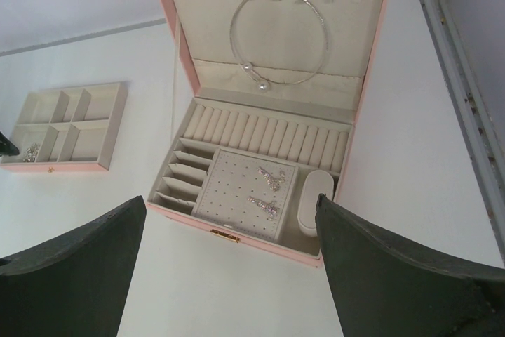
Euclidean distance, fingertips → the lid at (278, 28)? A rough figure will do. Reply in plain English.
The Euclidean distance from the gripper fingertips to the lid at (278, 28) is 246 millimeters.
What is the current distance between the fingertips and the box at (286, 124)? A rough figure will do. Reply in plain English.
Straight-line range from the fingertips to the box at (286, 124): 272 millimeters.
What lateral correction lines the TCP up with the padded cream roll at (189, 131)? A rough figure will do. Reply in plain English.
Lining my fingers up with the padded cream roll at (189, 131) takes a sideways move of 59 millimeters to the left.
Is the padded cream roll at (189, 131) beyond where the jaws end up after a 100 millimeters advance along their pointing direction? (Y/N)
Y
